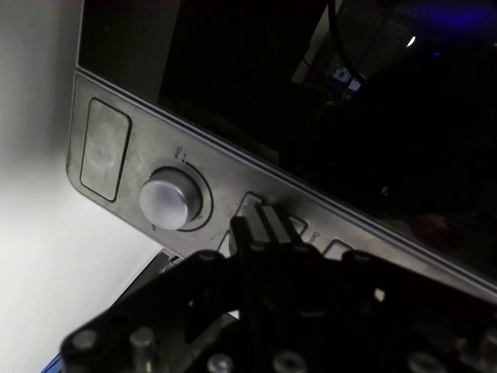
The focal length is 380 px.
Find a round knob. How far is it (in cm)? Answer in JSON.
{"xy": [171, 197], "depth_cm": 18.3}
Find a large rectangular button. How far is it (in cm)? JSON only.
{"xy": [108, 122], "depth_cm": 19.1}
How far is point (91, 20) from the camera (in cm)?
17.0
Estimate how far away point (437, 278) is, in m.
0.149
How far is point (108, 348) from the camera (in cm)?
8.3
